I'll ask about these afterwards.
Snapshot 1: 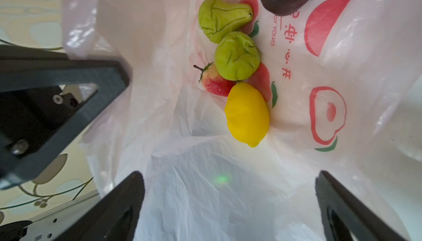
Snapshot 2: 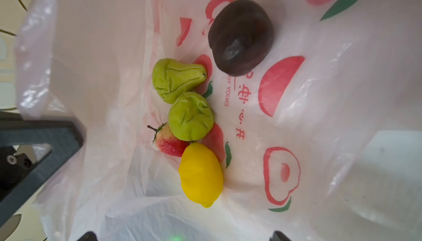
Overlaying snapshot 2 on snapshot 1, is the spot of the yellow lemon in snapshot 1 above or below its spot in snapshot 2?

Above

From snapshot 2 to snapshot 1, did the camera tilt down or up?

Down

